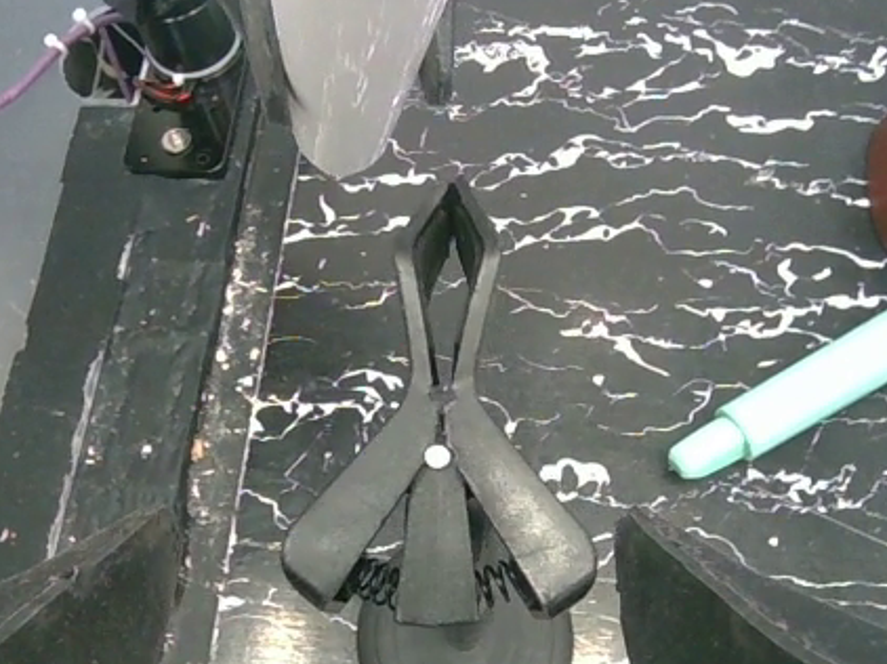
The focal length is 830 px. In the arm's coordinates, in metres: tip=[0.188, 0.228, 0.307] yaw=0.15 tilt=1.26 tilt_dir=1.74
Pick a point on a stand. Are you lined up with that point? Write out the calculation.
Stand: pixel (438, 618)
Where the gripper would land, going straight down: (392, 527)
Error right in the picture: about 0.008 m
Error up in the picture: about -0.017 m
Picture right, in the arm's axes = (cos(yaw), sin(yaw)) = (cos(0.15), sin(0.15)) = (0.989, 0.149)
Picture up, in the arm's axes = (-sin(yaw), cos(yaw)) = (-0.149, 0.989)
Move = error right * picture right + error up * picture up = 0.008 * (0.989, 0.149) + (-0.017) * (-0.149, 0.989) = (0.010, -0.016) m
Target = tip + move = (0.188, 0.228) + (0.010, -0.016) = (0.198, 0.212) m
Length of the move = sqrt(0.010^2 + (-0.016)^2) = 0.019 m
Lined up (within 0.02 m)? 0.019 < 0.02, so yes
